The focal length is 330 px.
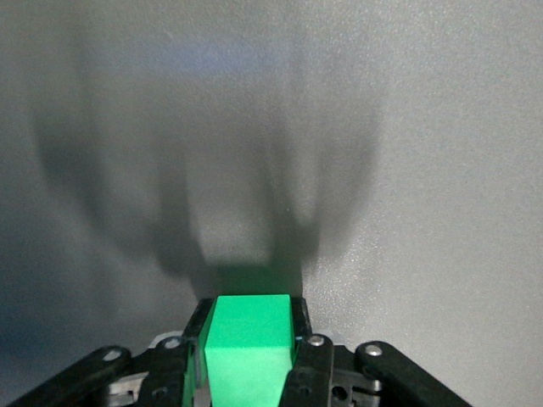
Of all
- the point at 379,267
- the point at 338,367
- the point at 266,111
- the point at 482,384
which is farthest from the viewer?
the point at 482,384

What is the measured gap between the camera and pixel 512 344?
16.4cm

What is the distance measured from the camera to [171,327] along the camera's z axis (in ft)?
0.554

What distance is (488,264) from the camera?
0.149 m

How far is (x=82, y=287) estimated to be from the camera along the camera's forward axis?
162 millimetres

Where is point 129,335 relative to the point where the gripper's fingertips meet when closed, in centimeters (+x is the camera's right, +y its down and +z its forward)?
(-6.6, 0.5, 0.7)

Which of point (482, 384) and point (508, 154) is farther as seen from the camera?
point (482, 384)

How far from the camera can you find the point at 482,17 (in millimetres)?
114

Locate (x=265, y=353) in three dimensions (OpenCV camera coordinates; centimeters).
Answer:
(-0.3, 5.6, 12.7)

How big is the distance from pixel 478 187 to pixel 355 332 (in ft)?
0.292

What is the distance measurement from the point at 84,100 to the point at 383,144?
121 mm

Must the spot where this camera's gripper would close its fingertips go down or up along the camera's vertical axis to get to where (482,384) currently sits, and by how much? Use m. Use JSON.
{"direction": "down", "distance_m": 0.032}

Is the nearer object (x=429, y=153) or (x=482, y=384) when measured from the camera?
(x=429, y=153)

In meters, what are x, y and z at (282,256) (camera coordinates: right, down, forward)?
(0.004, 0.023, 0.151)

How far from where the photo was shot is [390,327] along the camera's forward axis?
163 mm

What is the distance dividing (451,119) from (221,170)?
0.094 meters

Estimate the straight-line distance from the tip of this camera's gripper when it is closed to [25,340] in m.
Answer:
0.124

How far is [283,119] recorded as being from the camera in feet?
0.426

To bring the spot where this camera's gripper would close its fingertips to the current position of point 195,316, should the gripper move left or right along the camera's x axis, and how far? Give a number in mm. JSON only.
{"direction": "left", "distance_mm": 23}

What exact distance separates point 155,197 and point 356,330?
11.6 centimetres

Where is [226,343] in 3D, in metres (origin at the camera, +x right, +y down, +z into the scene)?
(-0.019, 0.054, 0.128)

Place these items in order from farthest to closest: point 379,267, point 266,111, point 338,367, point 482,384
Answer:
point 482,384, point 379,267, point 266,111, point 338,367

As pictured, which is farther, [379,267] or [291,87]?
[379,267]

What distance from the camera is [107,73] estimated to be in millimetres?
126

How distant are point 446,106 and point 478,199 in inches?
1.69

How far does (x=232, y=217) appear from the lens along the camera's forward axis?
14.6 centimetres
